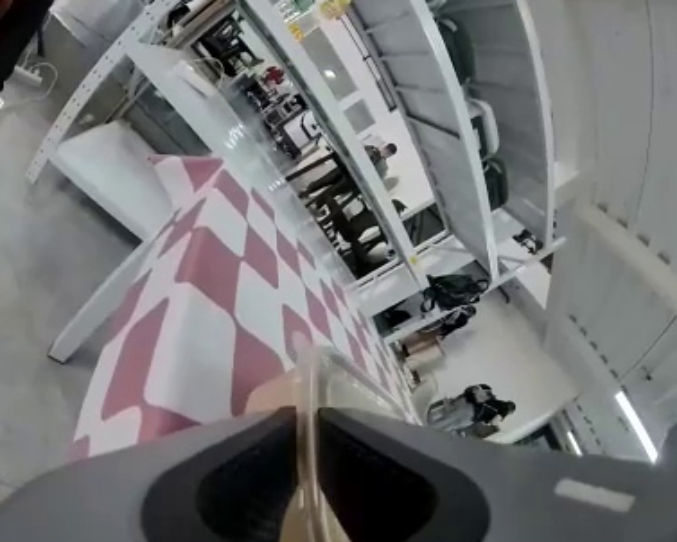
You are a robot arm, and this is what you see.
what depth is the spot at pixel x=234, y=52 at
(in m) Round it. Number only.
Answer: 1.5
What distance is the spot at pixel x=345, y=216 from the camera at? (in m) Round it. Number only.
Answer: 3.5
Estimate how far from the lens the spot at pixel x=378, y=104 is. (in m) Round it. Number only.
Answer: 7.4
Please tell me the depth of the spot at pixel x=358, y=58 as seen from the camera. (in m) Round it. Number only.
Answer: 6.5
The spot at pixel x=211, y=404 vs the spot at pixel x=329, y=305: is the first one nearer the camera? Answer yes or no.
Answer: Yes.
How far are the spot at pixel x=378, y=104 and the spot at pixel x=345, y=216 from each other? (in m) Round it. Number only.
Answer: 5.8
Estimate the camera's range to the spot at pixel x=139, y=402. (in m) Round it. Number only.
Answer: 0.1
